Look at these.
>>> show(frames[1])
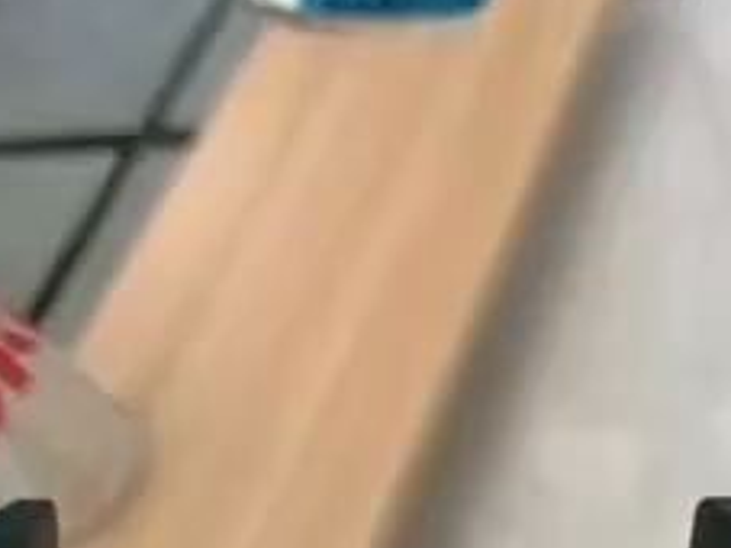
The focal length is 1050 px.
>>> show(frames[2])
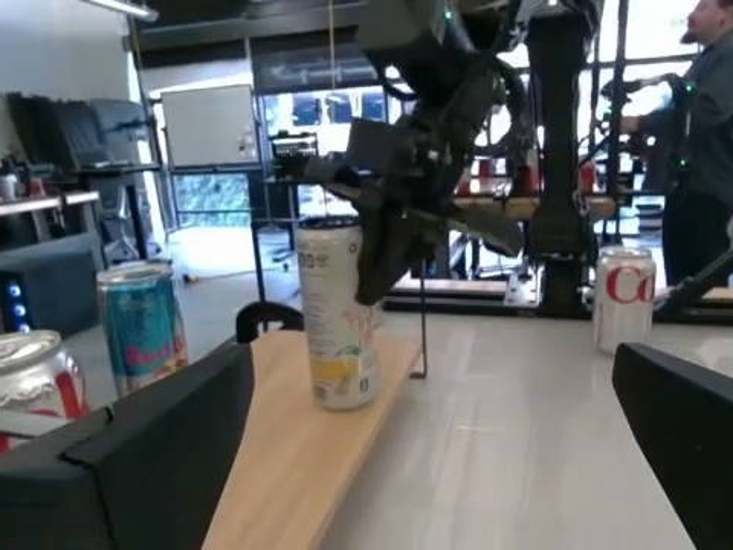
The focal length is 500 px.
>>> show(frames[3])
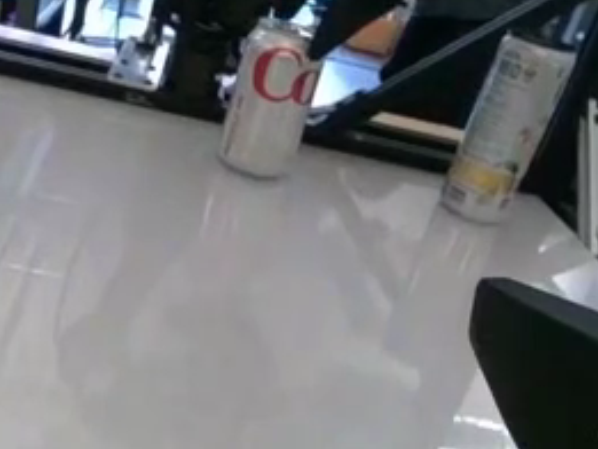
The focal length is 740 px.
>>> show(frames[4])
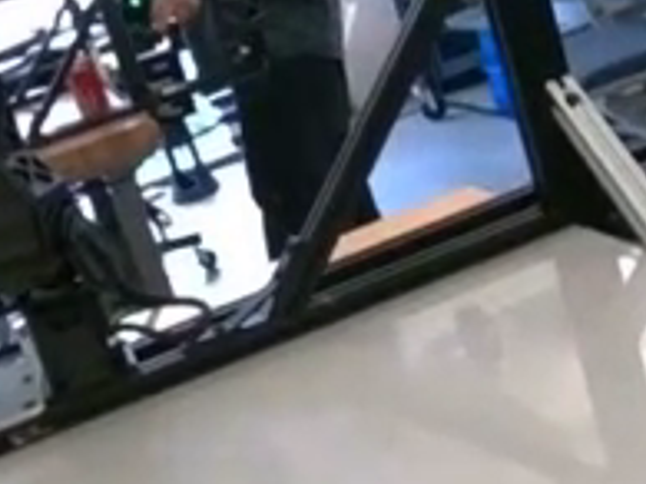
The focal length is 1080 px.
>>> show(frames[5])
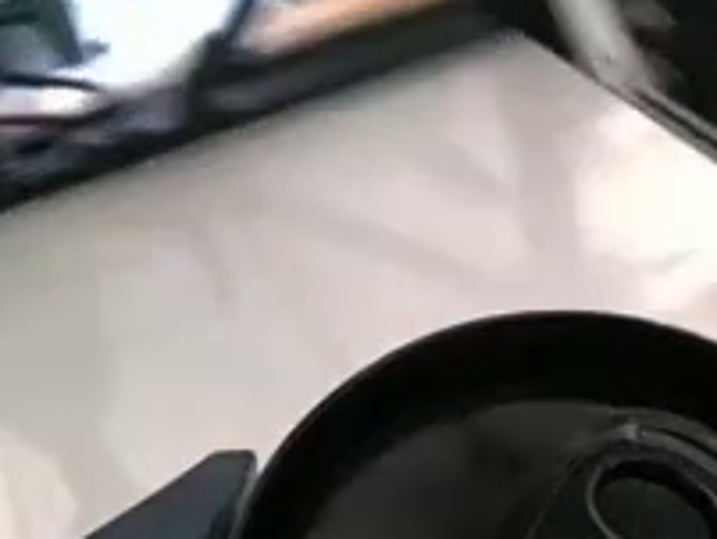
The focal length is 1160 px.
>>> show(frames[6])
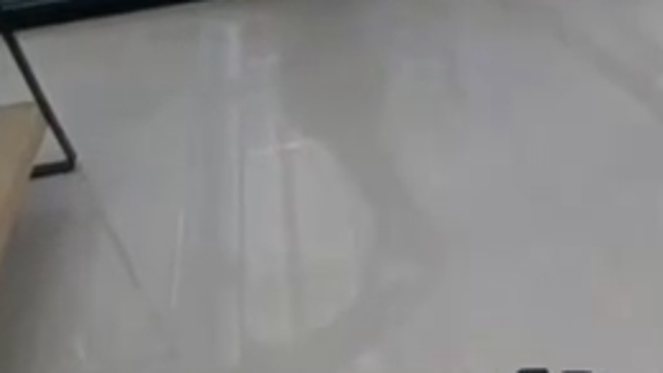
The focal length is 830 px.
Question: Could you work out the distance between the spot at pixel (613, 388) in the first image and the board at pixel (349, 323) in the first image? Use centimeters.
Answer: Roughly 10.4 centimetres

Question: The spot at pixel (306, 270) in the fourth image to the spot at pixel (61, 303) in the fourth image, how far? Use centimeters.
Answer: Roughly 17.6 centimetres

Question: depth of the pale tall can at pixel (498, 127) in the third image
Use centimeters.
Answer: Roughly 67.0 centimetres

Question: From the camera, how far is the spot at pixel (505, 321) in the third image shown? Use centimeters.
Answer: Roughly 10.9 centimetres

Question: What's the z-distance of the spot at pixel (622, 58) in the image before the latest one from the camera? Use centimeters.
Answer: Roughly 71.3 centimetres

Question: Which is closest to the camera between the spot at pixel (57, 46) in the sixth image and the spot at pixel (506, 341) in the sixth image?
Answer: The spot at pixel (506, 341) in the sixth image

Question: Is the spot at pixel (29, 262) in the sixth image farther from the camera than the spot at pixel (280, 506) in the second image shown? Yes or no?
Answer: Yes

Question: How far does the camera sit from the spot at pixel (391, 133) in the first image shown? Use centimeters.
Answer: Roughly 47.3 centimetres

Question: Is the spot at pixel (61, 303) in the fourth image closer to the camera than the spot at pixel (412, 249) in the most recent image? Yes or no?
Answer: No

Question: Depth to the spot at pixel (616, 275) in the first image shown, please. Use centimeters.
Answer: Roughly 43.5 centimetres

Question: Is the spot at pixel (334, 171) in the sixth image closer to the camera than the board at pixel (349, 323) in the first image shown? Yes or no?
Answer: No

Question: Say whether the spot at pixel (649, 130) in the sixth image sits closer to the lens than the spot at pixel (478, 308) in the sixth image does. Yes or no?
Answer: No

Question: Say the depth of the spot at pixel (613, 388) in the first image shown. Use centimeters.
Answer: Roughly 40.7 centimetres

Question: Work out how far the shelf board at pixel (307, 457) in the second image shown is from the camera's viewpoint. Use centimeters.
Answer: Roughly 36.4 centimetres

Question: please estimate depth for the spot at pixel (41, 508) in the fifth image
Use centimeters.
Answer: Roughly 48.1 centimetres

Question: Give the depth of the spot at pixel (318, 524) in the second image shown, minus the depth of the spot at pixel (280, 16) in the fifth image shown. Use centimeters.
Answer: -51.1 centimetres

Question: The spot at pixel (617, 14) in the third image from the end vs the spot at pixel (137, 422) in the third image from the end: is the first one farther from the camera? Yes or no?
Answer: Yes

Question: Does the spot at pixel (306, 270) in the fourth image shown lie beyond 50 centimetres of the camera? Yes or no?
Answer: Yes

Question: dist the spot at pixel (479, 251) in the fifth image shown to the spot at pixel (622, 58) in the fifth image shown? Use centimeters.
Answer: Roughly 20.8 centimetres

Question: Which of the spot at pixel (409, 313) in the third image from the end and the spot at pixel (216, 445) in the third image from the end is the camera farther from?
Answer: The spot at pixel (409, 313) in the third image from the end

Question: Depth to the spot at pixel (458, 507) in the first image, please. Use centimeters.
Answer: Roughly 41.3 centimetres

